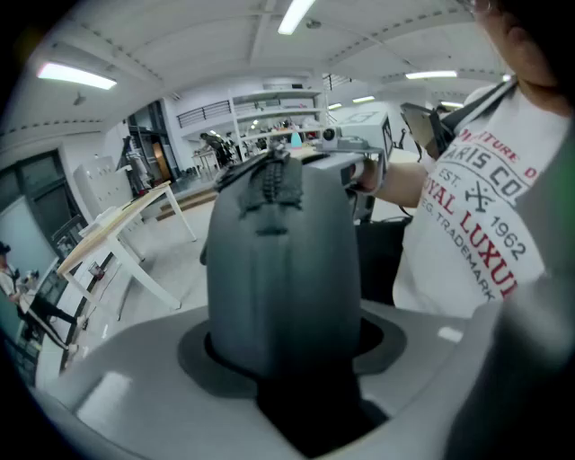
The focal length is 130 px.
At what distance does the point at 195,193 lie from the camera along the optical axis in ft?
7.375

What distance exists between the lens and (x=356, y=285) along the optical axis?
0.053 metres

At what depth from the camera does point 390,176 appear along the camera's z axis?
222 mm

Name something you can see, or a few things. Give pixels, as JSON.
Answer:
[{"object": "case", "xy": [280, 269]}]

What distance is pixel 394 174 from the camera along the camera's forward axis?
0.220m
